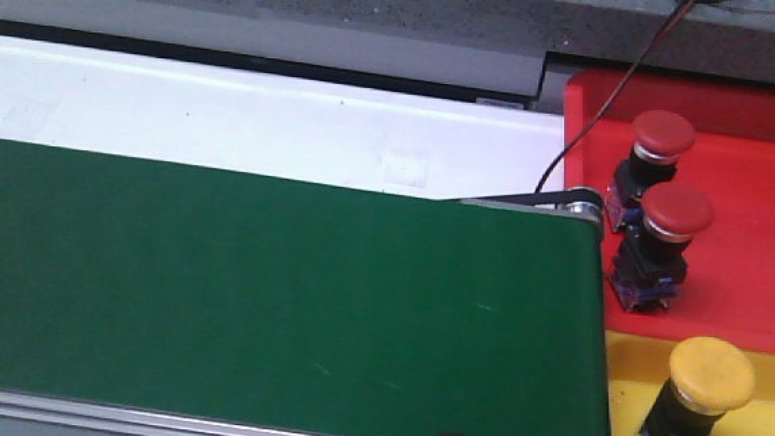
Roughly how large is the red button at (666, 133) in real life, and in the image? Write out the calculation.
True size ≈ 3.5 cm
Endpoints: (635, 133), (694, 133)
Apparent size = 694 - 635 = 59 px
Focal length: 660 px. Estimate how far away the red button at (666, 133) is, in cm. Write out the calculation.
Depth = focal length × true size / apparent size = 660 × 3.5 / 59 = 39.2 cm
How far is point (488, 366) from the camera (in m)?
0.30
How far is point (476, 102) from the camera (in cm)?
54.6
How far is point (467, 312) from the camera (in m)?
0.32
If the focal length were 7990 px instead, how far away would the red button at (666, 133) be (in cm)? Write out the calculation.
Depth = focal length × true size / apparent size = 7990 × 3.5 / 59 = 474.0 cm
